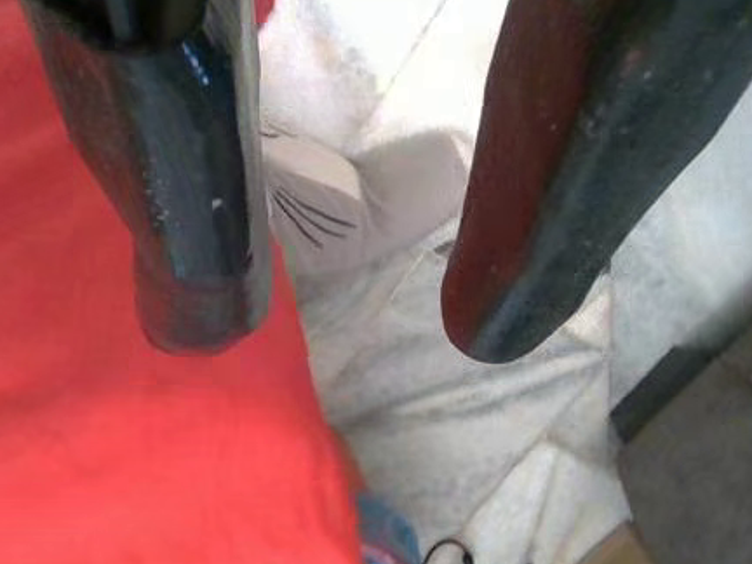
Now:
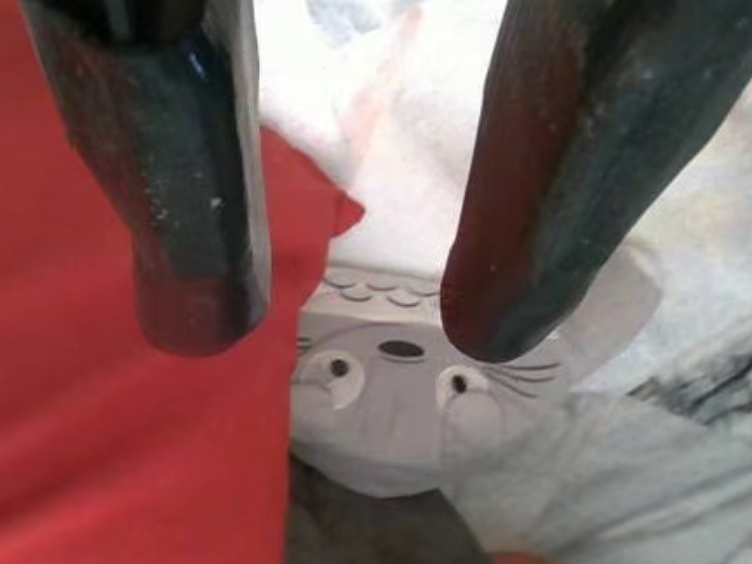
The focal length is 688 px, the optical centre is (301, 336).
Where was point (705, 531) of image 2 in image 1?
[504, 420]
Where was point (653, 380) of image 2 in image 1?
hidden
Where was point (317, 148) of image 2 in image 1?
out of view
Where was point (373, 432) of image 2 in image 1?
hidden
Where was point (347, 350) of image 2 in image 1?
hidden
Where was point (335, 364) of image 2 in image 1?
hidden
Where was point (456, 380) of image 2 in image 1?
hidden
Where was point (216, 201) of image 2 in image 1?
on the gripper
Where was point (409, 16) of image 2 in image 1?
out of view
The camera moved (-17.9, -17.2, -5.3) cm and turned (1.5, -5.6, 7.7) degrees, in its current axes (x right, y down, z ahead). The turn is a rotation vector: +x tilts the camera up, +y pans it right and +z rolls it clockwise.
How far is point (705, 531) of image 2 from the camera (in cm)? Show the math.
In image 1: (504, 420)
Lens distortion: small
Without the rotation = (504, 420) rotated by (-1.5, 5.6, -7.7) degrees = (591, 408)
Shift in y = 408 - 531 = -123 px
Pixels from centre = 408 - 336 = 72 px
Depth = (focal length × move down - pixels from centre × move ahead) / shift = (688 × (-17.2) - 72 × (-5.3)) / (-123) = (-11833.6 - (-381.6)) / (-123) = -11452 / (-123) = 93.1 cm
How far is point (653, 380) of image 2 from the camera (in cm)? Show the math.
In image 1: hidden, so can't triangulate
Depth ≈ 81.6 cm
